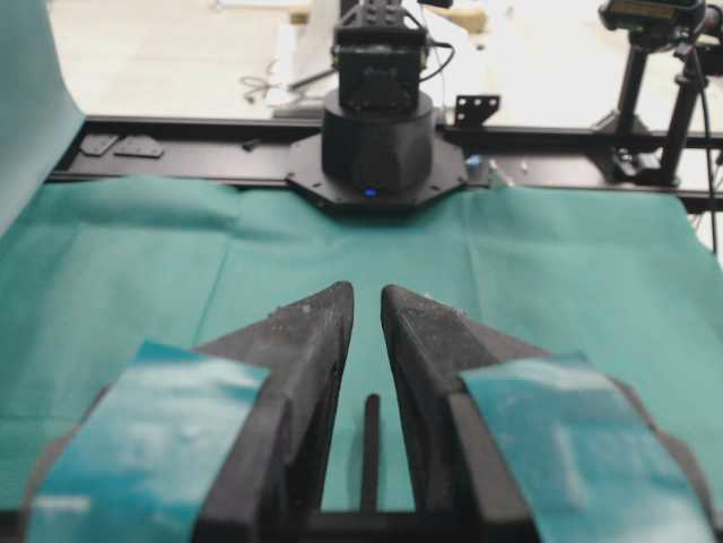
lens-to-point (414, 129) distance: 728 mm
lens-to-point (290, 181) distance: 779 mm
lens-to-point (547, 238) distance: 753 mm
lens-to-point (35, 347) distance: 585 mm
